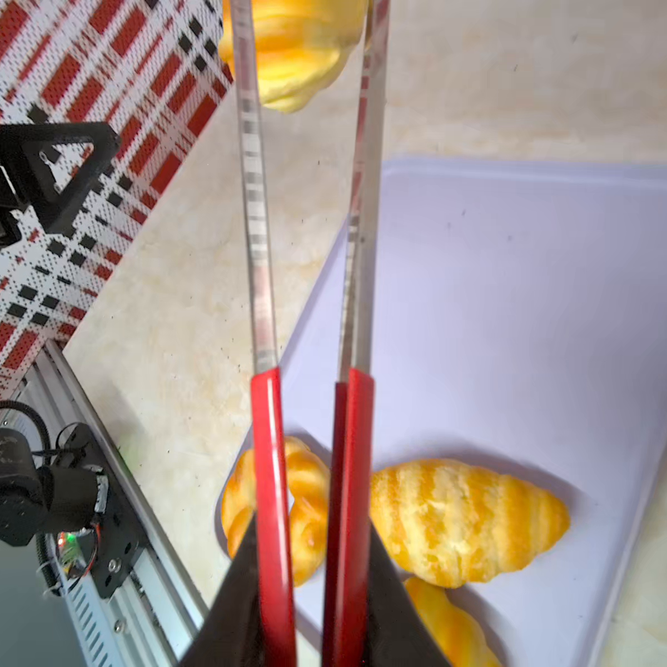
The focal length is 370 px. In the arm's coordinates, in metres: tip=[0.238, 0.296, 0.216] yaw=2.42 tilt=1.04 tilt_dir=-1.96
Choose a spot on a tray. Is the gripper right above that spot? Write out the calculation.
Tray: pixel (548, 272)
Where the gripper would land: (438, 536)
Error right in the picture ~ 0.098 m
Error up in the picture ~ 0.161 m
Picture right, in the arm's axes = (cos(yaw), sin(yaw)) = (cos(2.42), sin(2.42)) = (-0.751, 0.661)
Picture up, in the arm's axes = (-sin(yaw), cos(yaw)) = (-0.661, -0.751)
Move = error right * picture right + error up * picture up = 0.098 * (-0.751, 0.661) + 0.161 * (-0.661, -0.751) = (-0.180, -0.056) m
Target = tip + move = (0.238, 0.296) + (-0.180, -0.056) = (0.058, 0.240) m
Distance to move = sqrt((-0.180)**2 + (-0.056)**2) = 0.189 m
Lined up (within 0.02 m)? 0.189 >= 0.02, so no
